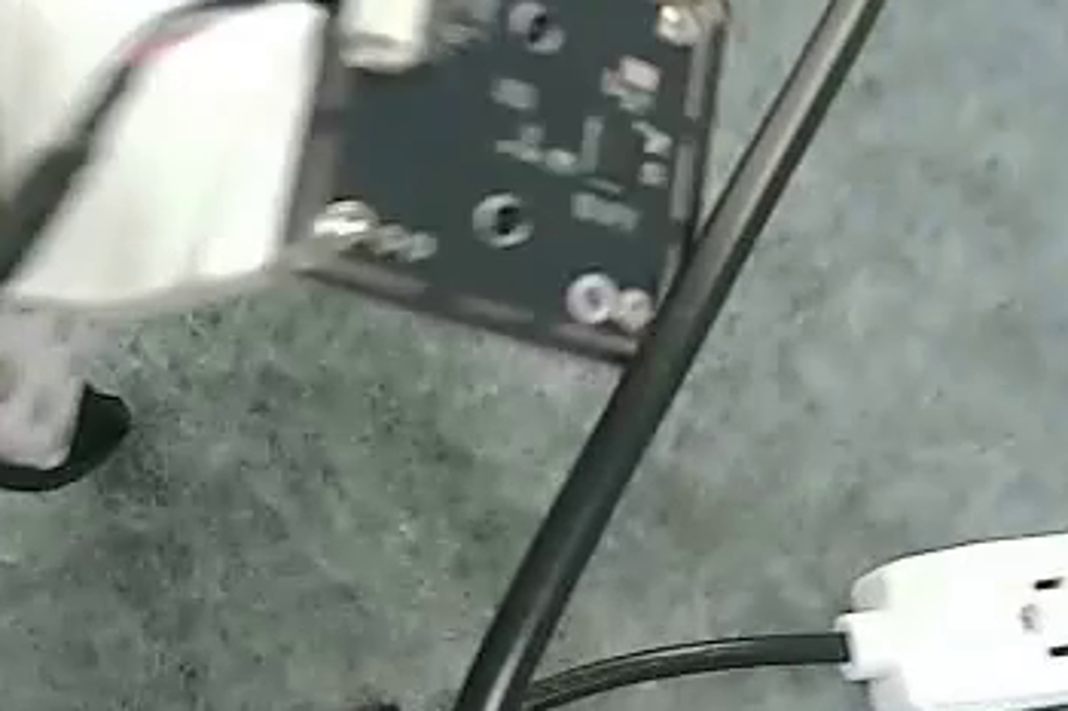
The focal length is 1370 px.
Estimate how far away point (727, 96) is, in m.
0.281
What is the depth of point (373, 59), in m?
0.116
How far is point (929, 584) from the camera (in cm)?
24.0
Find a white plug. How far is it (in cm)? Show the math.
Location: (974, 630)
Edges: (987, 541), (1010, 710)
Size in the image = √((1010 - 987)² + (710 - 541)²) = 171 px
Actual size ≈ 3.0 cm
Depth = focal length · actual size / size in the image = 1370 · 3.0 / 171 = 24.0 cm
